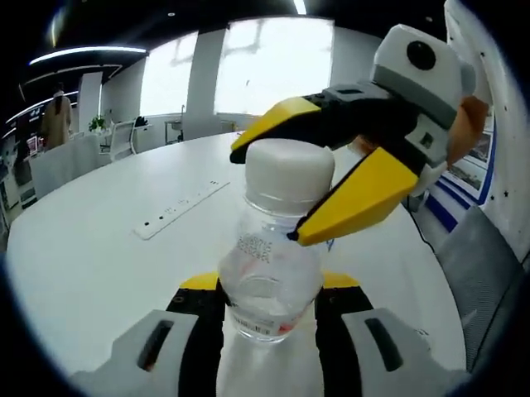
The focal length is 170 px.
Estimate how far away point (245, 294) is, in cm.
7.6
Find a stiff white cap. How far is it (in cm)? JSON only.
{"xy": [290, 174], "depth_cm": 5.1}
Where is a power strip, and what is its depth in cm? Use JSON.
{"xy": [178, 208], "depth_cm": 32.8}
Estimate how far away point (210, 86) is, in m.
2.399
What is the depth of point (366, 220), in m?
0.053
